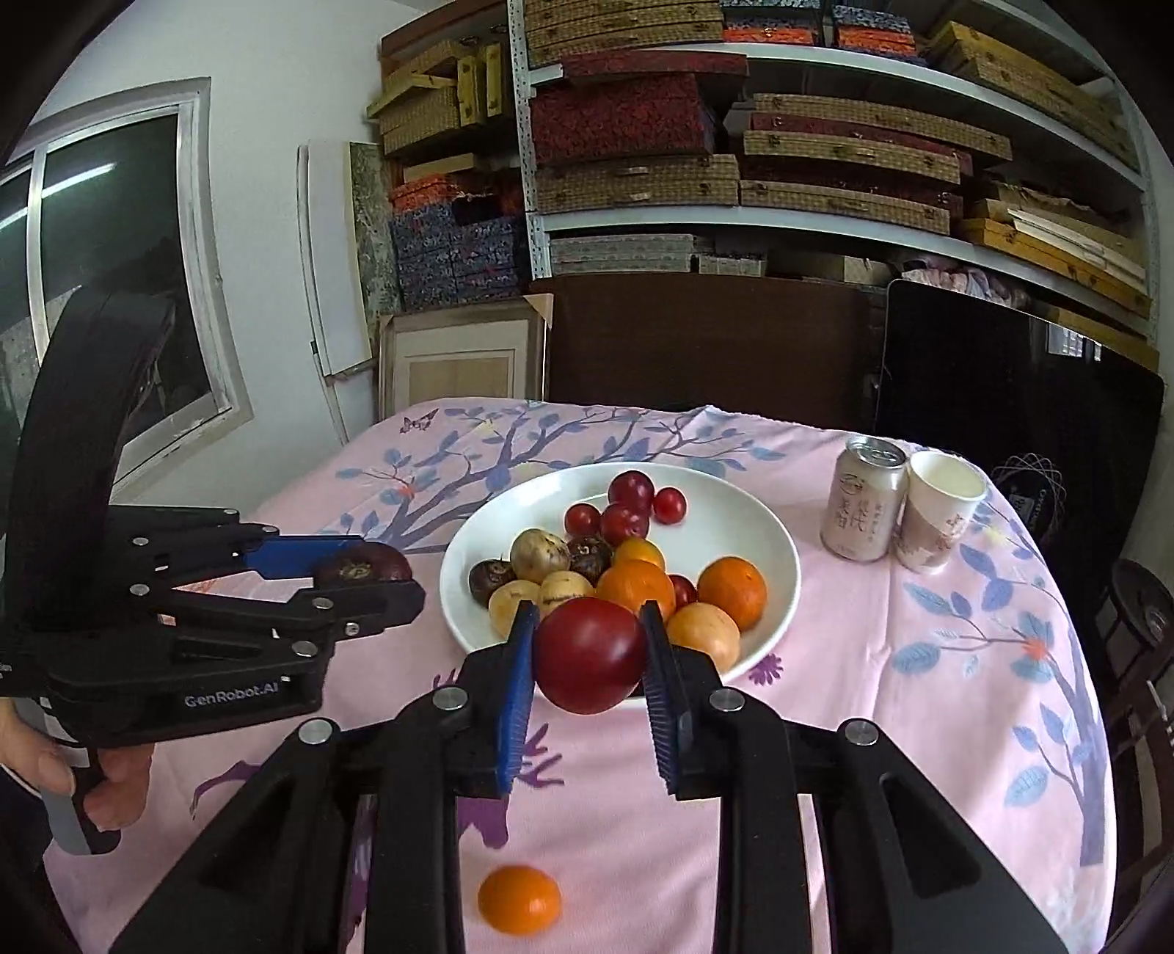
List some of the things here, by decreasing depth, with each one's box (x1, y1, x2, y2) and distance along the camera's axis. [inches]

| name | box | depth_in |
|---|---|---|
| beige woven box | [740, 181, 949, 235] | 31.0 |
| white plate | [440, 462, 801, 682] | 14.6 |
| orange fruit | [613, 538, 666, 571] | 12.2 |
| silver drink can | [821, 435, 907, 562] | 11.6 |
| beige round fruit | [488, 580, 540, 639] | 10.9 |
| paper cup | [895, 451, 988, 574] | 10.7 |
| orange fruit | [697, 556, 768, 632] | 10.4 |
| beige round fruit | [539, 570, 594, 619] | 9.6 |
| orange fruit | [596, 559, 676, 620] | 9.3 |
| orange fruit | [666, 602, 740, 673] | 8.7 |

